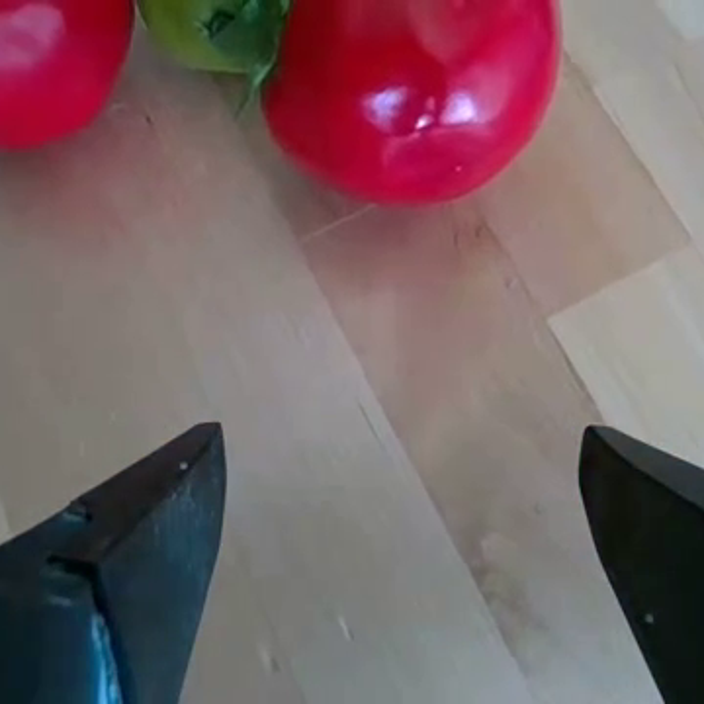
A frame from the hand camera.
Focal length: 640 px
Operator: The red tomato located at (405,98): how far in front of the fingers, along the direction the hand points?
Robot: Close to 0.041 m.
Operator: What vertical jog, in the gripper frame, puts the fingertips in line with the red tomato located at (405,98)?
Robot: Move the gripper 0.059 m up.
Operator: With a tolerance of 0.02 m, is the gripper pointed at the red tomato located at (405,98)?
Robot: no
